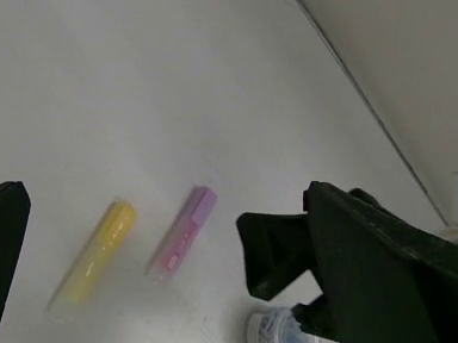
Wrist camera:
From the camera's view, which of left or right makes the statement 'the yellow highlighter located at x=76, y=288 lies to the ___ of the purple highlighter located at x=174, y=247' true? -> Left
Tracing a straight line with your finger from the yellow highlighter located at x=76, y=288 toward the purple highlighter located at x=174, y=247, do you move right or left? -> Right
